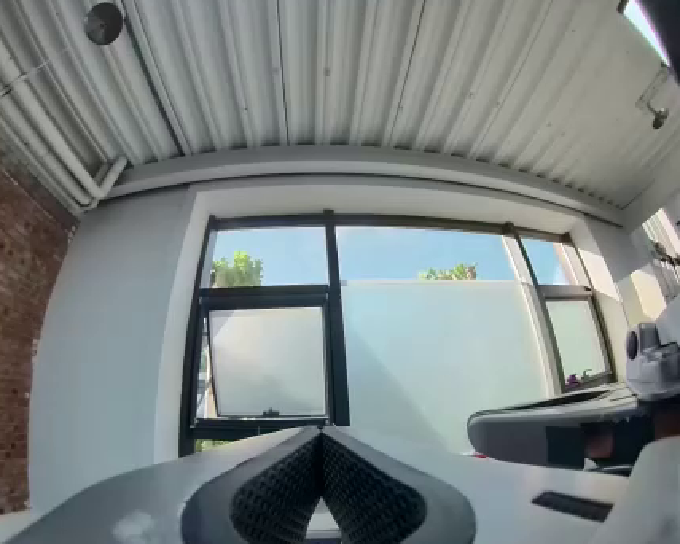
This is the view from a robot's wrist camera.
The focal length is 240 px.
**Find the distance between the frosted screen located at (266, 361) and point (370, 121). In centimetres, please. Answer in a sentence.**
The actual distance between the frosted screen located at (266, 361) and point (370, 121) is close to 180.4 cm.

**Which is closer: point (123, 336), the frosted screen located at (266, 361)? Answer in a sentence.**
Measured from the camera, the closer of point (123, 336) and the frosted screen located at (266, 361) is point (123, 336).

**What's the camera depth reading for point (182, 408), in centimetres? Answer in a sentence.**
The camera is separated from point (182, 408) by 105.6 cm.

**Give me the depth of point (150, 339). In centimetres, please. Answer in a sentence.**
Relative to the camera, point (150, 339) sits at a depth of 100.5 cm.

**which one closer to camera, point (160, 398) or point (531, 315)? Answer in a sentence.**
Of point (160, 398) and point (531, 315), the shallower in depth is point (160, 398).

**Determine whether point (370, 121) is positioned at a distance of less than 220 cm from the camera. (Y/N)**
Y.

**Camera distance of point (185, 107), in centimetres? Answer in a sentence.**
The depth at point (185, 107) is 125.7 cm.

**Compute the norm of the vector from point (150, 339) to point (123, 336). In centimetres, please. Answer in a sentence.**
The distance of point (150, 339) from point (123, 336) is about 20.0 cm.

